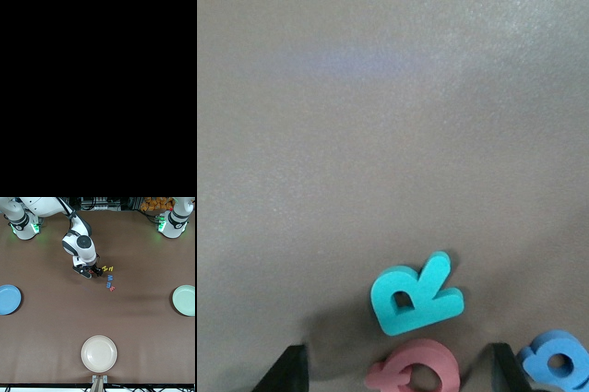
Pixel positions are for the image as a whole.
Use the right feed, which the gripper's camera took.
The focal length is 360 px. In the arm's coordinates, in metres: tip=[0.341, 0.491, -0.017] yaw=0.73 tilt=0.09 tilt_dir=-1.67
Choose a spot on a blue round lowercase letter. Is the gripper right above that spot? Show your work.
Blue round lowercase letter: at (560, 364)
Where the gripper would land: (399, 352)
Gap right in the image ≈ 0.069 m
Gap up in the image ≈ 0.002 m
Image right, in the arm's axes = (cos(yaw), sin(yaw)) = (cos(0.73), sin(0.73)) = (0.745, 0.667)
Image up, in the arm's axes = (-sin(yaw), cos(yaw)) = (-0.667, 0.745)
Move = gap right · image right + gap up · image up = 0.069 · (0.745, 0.667) + 0.002 · (-0.667, 0.745) = (0.050, 0.048) m
New position = tip + move = (0.341, 0.491) + (0.050, 0.048) = (0.391, 0.539) m
Distance to move = √(0.050² + 0.048²) = 0.069 m
Lined up (within 0.02 m)? 0.069 ≥ 0.02, so no
